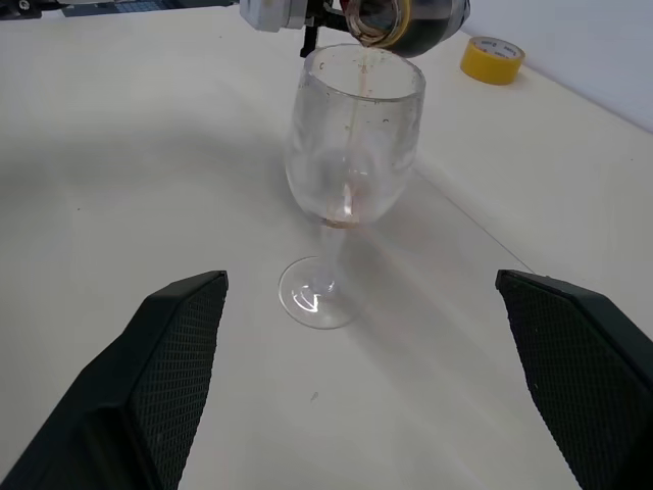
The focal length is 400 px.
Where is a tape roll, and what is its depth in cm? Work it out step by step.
Location: (493, 60)
Edge pixels: (465, 50), (517, 71)
Apparent size = sqrt((517 - 465)^2 + (71 - 50)^2) = 56 px
True size ≈ 8.8 cm
Depth = focal length * true size / apparent size = 400 * 8.8 / 56 = 62.9 cm
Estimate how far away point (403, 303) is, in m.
0.324
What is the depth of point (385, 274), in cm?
34.3
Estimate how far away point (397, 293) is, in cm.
33.0
